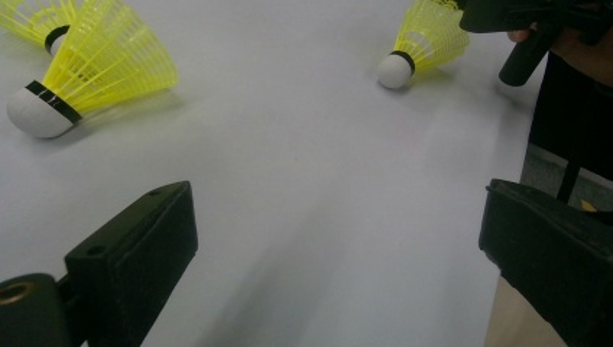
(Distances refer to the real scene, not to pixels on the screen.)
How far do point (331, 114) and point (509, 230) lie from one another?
0.551ft

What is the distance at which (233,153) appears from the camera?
193mm

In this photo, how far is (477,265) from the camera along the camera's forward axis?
173mm

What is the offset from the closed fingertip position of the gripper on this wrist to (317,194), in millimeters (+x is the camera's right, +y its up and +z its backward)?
(-3, -5, -71)

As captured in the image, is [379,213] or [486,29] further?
[486,29]

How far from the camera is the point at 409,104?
25.8 cm

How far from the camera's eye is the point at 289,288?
0.15 metres

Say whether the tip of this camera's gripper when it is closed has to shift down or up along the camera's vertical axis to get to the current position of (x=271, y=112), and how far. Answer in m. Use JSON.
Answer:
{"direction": "up", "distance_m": 0.051}

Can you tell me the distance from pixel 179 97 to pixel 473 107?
0.787 feet

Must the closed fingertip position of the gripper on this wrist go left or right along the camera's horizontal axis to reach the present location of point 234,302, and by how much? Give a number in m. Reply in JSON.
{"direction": "left", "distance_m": 0.041}

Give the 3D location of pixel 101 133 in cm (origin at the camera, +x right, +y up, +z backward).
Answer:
(-12.1, 2.4, -18.3)

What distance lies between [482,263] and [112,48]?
0.769 ft

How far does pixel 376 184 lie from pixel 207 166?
10.3 centimetres

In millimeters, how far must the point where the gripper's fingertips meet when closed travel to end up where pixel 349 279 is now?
62

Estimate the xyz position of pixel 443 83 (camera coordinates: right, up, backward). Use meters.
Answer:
(0.126, 0.084, -0.290)

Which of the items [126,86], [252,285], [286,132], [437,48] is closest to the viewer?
[252,285]

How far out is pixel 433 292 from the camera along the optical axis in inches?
6.24

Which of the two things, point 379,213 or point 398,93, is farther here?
point 398,93

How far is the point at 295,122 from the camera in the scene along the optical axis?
22.0cm

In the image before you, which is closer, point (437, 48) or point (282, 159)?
point (282, 159)

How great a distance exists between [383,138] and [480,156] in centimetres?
7.5

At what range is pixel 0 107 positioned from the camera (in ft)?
0.60

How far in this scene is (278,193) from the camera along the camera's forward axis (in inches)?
7.09

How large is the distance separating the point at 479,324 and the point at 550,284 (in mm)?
103

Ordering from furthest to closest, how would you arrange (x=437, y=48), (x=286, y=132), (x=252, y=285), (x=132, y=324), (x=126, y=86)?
(x=437, y=48) > (x=286, y=132) > (x=126, y=86) > (x=252, y=285) > (x=132, y=324)

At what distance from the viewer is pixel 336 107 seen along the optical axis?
9.42 inches

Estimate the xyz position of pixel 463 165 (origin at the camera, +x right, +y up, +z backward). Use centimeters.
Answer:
(11.2, 0.6, -22.3)
